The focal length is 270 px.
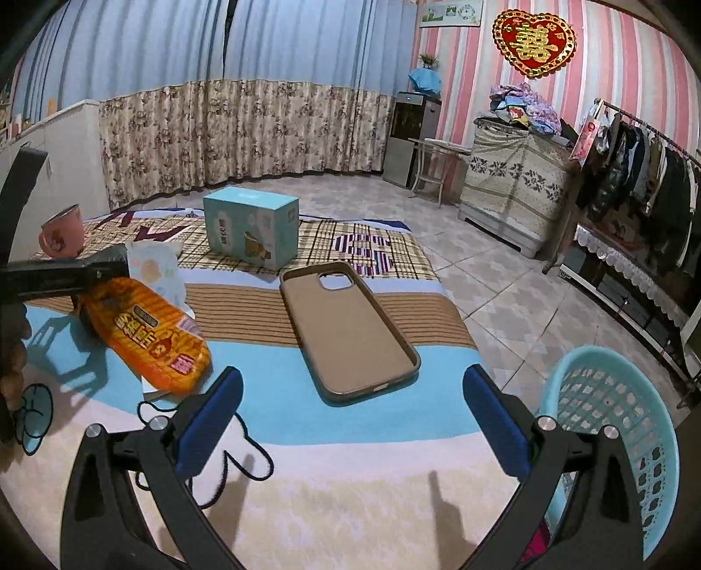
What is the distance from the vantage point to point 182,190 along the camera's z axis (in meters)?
1.88

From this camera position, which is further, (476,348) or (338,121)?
(338,121)

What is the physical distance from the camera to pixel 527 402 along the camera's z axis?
2.282 ft

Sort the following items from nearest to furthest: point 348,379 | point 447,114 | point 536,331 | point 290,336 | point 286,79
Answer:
1. point 348,379
2. point 290,336
3. point 536,331
4. point 286,79
5. point 447,114

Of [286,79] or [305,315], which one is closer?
[305,315]

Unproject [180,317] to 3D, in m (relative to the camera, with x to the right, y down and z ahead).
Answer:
(-0.136, 0.024, 0.184)

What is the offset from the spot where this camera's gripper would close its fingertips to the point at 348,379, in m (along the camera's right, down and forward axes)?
(-0.003, 0.025, 0.046)

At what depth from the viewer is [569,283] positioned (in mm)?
1455

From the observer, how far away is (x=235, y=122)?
1.80 metres

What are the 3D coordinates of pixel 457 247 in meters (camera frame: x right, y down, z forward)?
(0.658, -0.250, 1.572)

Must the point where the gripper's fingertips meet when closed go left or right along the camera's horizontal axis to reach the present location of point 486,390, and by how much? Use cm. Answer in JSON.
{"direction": "right", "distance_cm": 4.7}

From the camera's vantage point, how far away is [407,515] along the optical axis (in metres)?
0.10

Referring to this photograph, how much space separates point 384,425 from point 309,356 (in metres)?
0.07

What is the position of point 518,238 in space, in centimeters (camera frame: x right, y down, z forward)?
(120.7, -35.6, 166.8)

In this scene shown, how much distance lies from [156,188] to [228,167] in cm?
66.4

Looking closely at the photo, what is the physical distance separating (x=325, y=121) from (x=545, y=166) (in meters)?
1.96

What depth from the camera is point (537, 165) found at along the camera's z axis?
1361mm

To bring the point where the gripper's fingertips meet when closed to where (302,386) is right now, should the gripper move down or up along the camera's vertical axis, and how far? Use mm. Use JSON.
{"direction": "down", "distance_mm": 30}

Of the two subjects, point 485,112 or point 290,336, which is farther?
point 485,112

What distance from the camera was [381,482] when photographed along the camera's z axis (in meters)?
0.12

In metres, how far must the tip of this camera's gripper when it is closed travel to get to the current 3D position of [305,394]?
0.06

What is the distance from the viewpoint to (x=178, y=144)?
159.5 centimetres

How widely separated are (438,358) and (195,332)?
0.619 ft

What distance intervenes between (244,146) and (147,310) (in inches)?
91.06

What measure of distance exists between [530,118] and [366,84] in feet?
5.45

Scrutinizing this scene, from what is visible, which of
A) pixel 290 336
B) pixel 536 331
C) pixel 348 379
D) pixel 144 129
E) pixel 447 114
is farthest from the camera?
pixel 447 114

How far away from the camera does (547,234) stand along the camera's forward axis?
155.4cm
